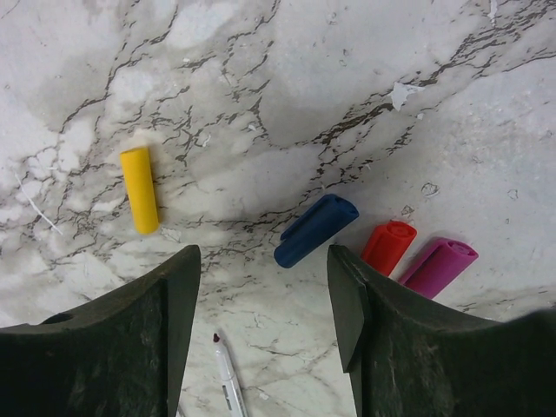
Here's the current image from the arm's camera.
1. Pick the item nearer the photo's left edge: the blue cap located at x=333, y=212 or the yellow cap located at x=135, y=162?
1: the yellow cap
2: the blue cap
1
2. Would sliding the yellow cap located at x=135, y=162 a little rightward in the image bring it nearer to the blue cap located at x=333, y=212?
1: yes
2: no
1
